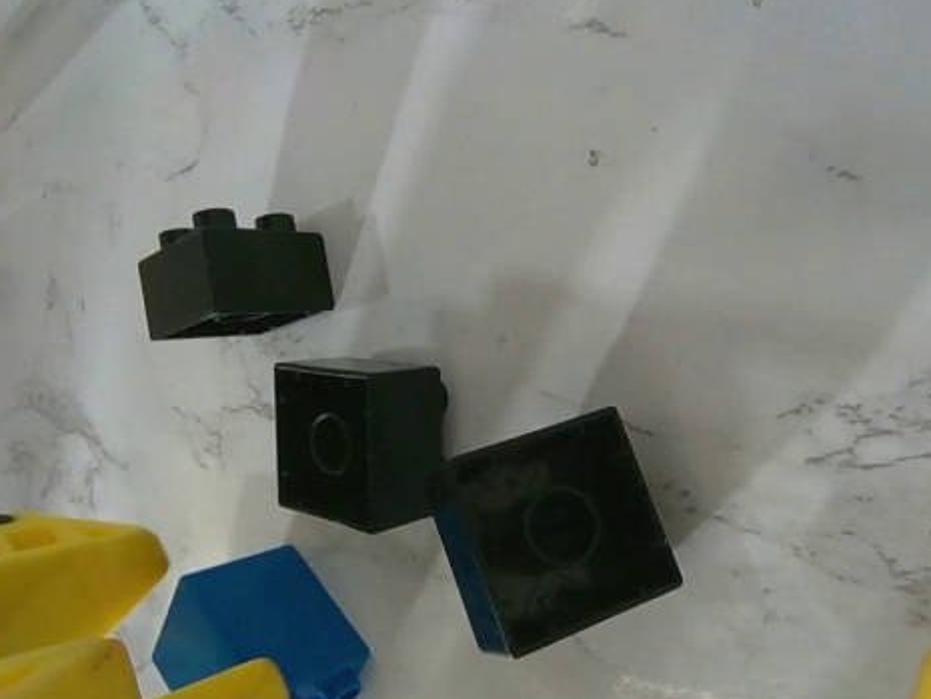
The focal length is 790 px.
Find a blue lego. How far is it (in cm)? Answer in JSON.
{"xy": [261, 605], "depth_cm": 19.4}
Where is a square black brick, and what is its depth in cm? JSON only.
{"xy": [549, 525], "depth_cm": 12.6}
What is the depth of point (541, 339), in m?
0.153
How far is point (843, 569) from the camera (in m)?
0.121
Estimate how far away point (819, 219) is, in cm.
11.8
